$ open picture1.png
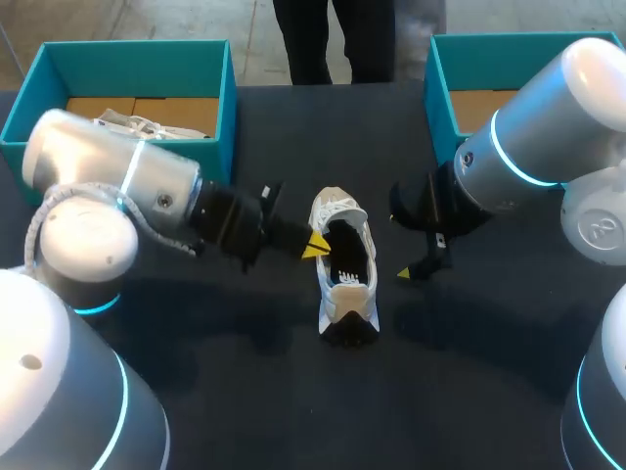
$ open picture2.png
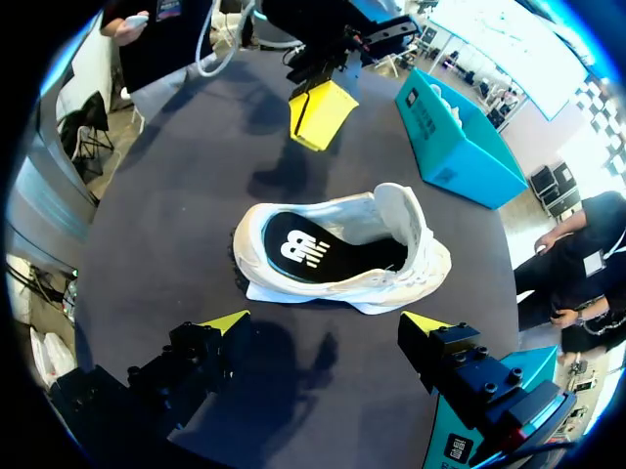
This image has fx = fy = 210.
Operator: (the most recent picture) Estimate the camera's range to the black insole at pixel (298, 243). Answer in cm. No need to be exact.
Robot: 19
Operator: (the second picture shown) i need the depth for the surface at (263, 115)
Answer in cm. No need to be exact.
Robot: 36
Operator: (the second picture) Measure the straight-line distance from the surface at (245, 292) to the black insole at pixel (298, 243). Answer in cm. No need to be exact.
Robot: 11
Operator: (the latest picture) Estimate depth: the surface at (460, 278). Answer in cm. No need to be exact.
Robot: 33
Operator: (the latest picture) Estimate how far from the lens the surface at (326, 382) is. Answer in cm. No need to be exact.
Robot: 21
